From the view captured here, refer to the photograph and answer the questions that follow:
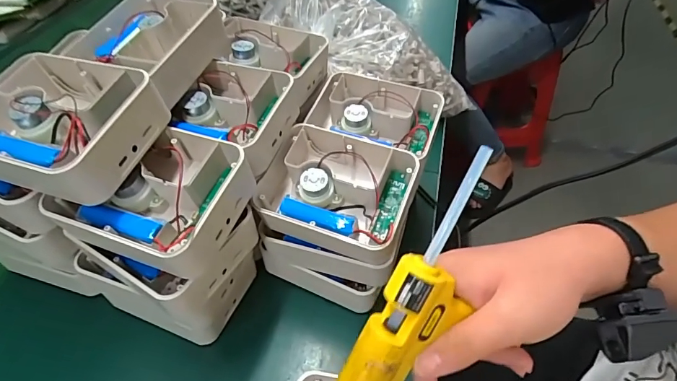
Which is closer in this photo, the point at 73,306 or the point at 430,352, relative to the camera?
the point at 430,352

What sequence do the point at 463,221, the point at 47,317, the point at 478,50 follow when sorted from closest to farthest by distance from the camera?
the point at 47,317 → the point at 478,50 → the point at 463,221

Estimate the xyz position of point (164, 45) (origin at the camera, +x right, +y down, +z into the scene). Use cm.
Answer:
(-15.9, -13.2, 37.7)

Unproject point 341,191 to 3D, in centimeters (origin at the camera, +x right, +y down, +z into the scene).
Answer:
(0.3, 0.1, 37.7)

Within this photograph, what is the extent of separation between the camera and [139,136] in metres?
0.298

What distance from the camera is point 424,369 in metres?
0.265

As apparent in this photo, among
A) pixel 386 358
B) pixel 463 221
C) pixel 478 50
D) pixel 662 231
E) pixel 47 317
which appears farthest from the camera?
pixel 463 221

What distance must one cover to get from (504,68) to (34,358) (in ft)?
4.173

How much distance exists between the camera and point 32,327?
414 mm

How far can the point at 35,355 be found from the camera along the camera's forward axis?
39.9 centimetres

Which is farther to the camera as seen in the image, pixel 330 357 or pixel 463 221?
pixel 463 221

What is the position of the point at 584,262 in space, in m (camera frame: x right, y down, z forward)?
(0.164, 0.048, 0.276)

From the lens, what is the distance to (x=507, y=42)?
117.5cm

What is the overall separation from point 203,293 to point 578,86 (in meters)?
1.444

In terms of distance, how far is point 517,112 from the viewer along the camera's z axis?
1.849 meters

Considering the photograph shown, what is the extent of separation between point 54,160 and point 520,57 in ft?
4.103

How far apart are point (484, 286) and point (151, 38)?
345mm

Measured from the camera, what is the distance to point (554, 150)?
161.3 cm

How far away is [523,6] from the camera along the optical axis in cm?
116.2

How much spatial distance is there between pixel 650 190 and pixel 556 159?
0.366m

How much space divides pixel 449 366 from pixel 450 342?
1.5cm

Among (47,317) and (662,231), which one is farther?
(47,317)

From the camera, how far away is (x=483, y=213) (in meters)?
1.454
